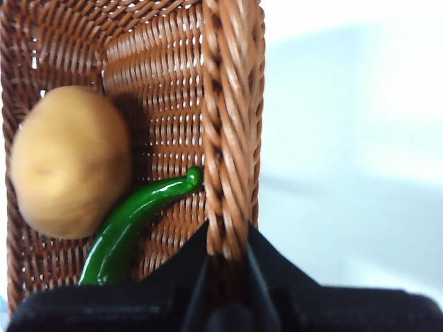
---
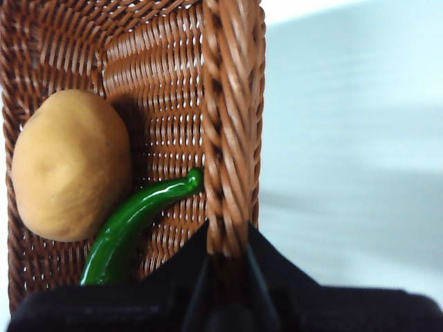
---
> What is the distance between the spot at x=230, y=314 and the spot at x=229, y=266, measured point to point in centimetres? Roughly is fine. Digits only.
3
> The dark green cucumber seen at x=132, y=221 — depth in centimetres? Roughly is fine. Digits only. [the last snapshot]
17
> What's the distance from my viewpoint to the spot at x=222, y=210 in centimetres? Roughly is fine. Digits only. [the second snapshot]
10
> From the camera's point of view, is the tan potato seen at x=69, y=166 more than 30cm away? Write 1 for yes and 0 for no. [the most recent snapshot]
0
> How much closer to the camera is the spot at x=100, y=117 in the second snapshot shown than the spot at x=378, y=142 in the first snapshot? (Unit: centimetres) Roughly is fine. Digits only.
8
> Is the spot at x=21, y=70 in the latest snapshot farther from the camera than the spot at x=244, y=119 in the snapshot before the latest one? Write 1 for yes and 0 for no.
1
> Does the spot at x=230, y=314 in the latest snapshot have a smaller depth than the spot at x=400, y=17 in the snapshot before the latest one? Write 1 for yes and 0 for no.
1
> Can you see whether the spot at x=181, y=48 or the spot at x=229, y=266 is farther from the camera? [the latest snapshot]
spot at x=181, y=48
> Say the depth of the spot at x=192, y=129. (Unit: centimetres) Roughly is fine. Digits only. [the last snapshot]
18
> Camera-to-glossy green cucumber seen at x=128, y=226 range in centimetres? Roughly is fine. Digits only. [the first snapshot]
18
